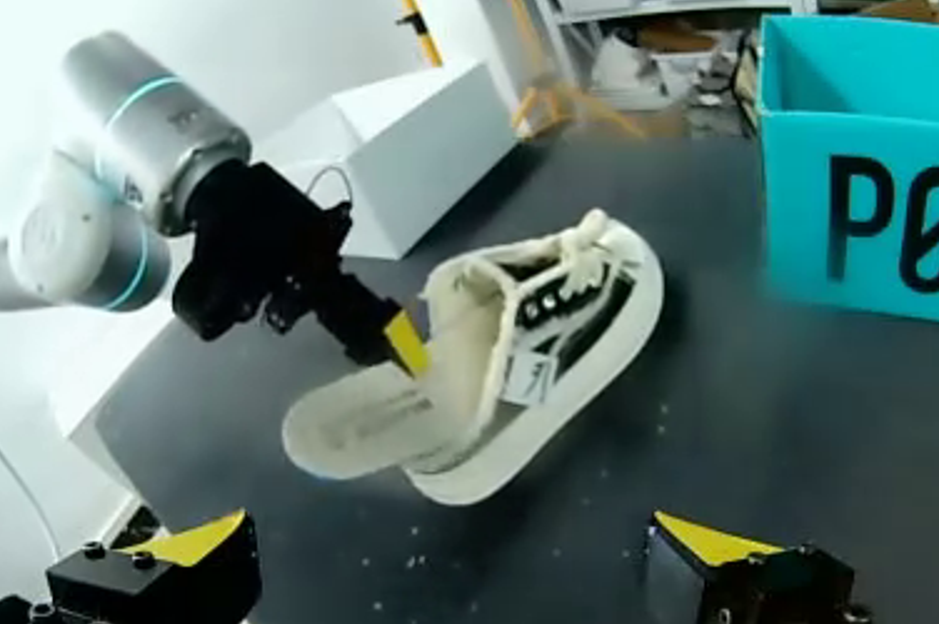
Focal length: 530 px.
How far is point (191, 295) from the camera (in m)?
0.286
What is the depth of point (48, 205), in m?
0.265
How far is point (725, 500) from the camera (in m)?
0.267
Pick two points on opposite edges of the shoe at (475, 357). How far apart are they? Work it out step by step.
True size ≈ 11.8 cm
Edge pixels: (429, 310), (551, 436)
Size in pixels = √((551 − 429)² + (436 − 310)²) = 175 px
